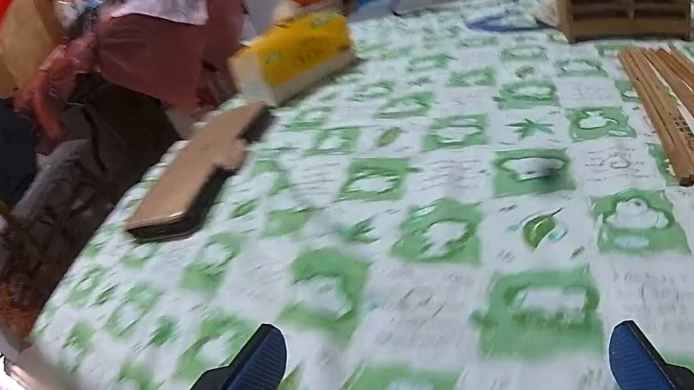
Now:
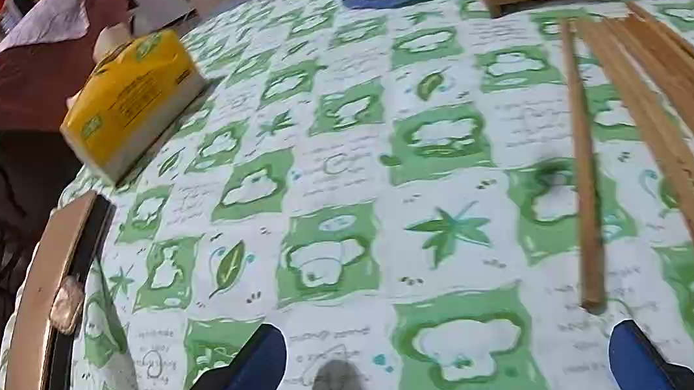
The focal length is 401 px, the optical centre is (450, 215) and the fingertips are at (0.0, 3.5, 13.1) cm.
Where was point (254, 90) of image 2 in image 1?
[399, 65]
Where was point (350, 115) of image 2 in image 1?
[474, 82]
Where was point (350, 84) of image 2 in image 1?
[473, 67]
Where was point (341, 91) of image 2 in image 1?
[467, 70]
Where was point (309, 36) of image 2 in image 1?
[440, 41]
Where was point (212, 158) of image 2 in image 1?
[368, 96]
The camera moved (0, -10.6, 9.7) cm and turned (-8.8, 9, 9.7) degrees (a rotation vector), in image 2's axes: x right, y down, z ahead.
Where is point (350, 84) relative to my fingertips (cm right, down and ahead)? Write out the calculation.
Same point in image 1: (473, 67)
Lens distortion: small
Without the rotation = (473, 67) rotated by (8.8, -9, -9.7) degrees = (376, -6)
Disparity in y = -6 - 84 = -90 px
Pixels from centre = -6 - 215 = -221 px
Depth = (focal length * move down - pixels from centre * move ahead) / disparity = (401 * (-10.6) - (-221) * 9.7) / (-90) = (-4250.6 - (-2143.7)) / (-90) = -2106.9 / (-90) = 23.4 cm
Right of the camera: about -6.2 cm
Down from the camera: about -8.1 cm
From the fingertips = (right, down, depth) - fingertips = (-6.2, -8.1, 23.4) - (0.0, 3.5, 13.1) = (-6.2, -11.6, 10.3) cm
Between the fingers? no
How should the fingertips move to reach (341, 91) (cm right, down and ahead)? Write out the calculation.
Same point in image 1: (467, 70)
Lens distortion: small
Without the rotation = (467, 70) rotated by (8.8, -9, -9.7) degrees = (371, -2)
Disparity in y = -2 - 91 = -93 px
Pixels from centre = -2 - 215 = -217 px
Depth = (focal length * move down - pixels from centre * move ahead) / disparity = (401 * (-10.6) - (-217) * 9.7) / (-93) = (-4250.6 - (-2104.9)) / (-93) = -2145.7 / (-93) = 23.1 cm
Right of the camera: about -6.6 cm
Down from the camera: about -7.6 cm
From the fingertips = (right, down, depth) - fingertips = (-6.6, -7.6, 23.1) - (0.0, 3.5, 13.1) = (-6.6, -11.1, 10.0) cm
Between the fingers? no
